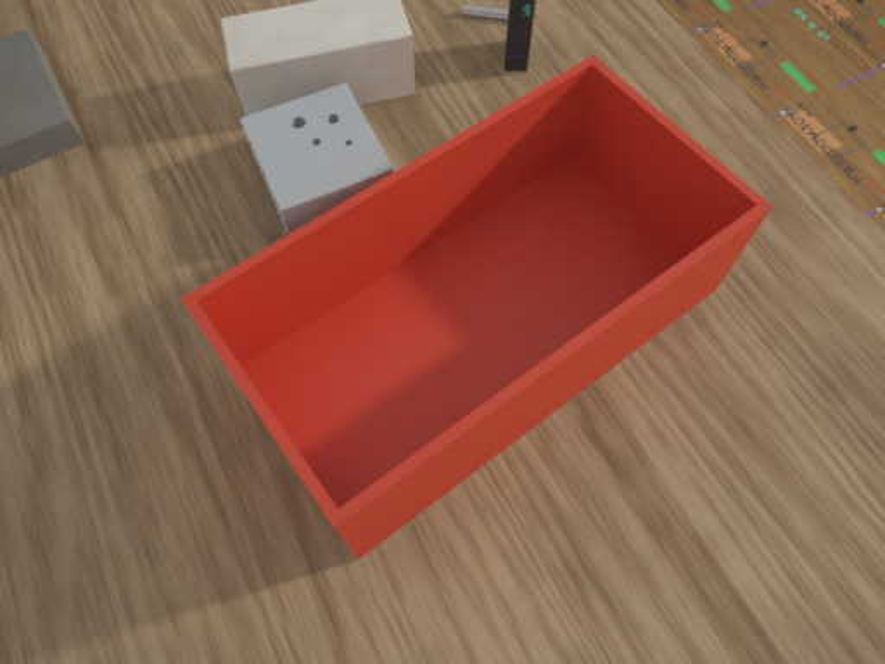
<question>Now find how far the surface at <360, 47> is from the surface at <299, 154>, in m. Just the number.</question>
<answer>0.069</answer>
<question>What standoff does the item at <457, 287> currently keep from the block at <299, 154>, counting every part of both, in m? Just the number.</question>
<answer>0.030</answer>
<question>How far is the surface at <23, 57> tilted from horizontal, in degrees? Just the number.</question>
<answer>0</answer>
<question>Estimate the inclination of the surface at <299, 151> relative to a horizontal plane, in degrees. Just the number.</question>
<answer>0</answer>
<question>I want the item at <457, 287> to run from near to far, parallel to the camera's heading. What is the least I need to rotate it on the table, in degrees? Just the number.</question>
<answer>54</answer>
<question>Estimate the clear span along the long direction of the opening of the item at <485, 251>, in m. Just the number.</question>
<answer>0.205</answer>
